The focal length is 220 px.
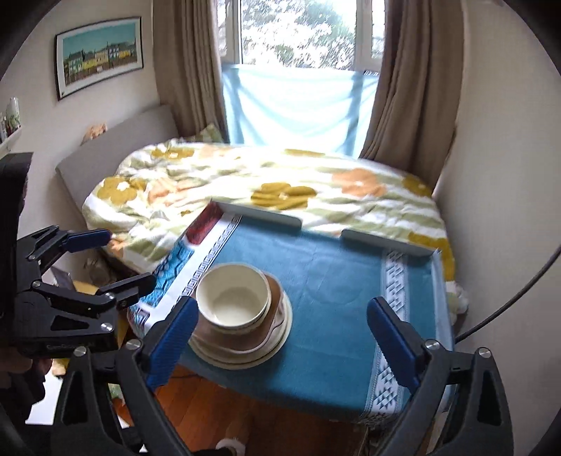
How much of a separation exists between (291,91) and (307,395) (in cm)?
167.6

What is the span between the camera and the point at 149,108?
1277 millimetres

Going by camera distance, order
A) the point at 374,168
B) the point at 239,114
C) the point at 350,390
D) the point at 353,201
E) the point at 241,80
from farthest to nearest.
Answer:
the point at 239,114, the point at 241,80, the point at 374,168, the point at 353,201, the point at 350,390

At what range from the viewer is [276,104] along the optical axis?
1402 millimetres

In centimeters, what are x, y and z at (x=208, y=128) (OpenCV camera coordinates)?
(-60.2, -90.2, 153.9)

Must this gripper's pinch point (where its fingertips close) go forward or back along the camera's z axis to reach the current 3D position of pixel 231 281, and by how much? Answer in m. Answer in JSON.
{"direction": "forward", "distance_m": 0.210}

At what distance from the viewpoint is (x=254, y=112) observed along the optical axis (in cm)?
149.2

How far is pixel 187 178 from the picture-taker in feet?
3.478

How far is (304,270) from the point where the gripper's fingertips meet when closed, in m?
0.343

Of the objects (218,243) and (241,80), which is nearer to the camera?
(218,243)

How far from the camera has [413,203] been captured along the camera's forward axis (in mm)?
913

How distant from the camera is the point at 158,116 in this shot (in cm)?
132.9

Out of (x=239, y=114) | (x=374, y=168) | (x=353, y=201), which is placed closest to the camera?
(x=353, y=201)

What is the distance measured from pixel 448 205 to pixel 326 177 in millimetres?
737

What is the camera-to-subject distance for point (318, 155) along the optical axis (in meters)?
1.190

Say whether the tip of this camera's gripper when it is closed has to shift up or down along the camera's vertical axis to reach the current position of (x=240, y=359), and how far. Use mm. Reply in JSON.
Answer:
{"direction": "down", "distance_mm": 147}

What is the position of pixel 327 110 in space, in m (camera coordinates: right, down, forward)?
(0.329, -0.921, 1.330)

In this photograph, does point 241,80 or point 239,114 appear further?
point 239,114

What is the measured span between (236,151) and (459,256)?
136.7 centimetres

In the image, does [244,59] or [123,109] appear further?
[244,59]

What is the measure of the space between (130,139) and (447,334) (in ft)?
6.028

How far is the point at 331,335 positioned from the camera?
0.364 meters

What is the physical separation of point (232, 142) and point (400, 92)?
139.1 centimetres

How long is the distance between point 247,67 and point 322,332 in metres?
1.740

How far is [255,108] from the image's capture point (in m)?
1.462

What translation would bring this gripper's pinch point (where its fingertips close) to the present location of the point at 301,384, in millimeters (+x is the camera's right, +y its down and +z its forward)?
(31, 205, 171)

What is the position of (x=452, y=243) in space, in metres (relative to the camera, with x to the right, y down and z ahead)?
(0.875, 0.027, 0.856)
